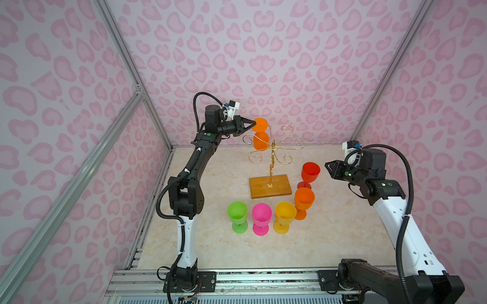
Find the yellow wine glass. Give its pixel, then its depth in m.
(285, 212), 0.804 m
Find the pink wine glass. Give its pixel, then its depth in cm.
(262, 212), 82.1 cm
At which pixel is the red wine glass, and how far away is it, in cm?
(310, 171), 90.5 cm
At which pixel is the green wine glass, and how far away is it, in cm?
(237, 211), 82.9 cm
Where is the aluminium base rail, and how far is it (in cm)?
(132, 286), 75.1 cm
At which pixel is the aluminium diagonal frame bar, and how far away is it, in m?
(96, 153), 0.663 m
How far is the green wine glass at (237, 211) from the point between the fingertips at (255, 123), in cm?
39.4
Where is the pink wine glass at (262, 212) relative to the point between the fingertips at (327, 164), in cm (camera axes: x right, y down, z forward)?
-26.1, 20.9, 5.1
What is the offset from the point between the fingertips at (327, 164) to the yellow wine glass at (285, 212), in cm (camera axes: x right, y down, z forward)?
-16.4, 20.3, 3.4
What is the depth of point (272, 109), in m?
1.07
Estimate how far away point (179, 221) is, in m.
0.59
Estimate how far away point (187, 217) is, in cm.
60.1
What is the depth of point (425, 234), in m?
0.75
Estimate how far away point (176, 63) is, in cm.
87.1
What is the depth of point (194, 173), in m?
0.60
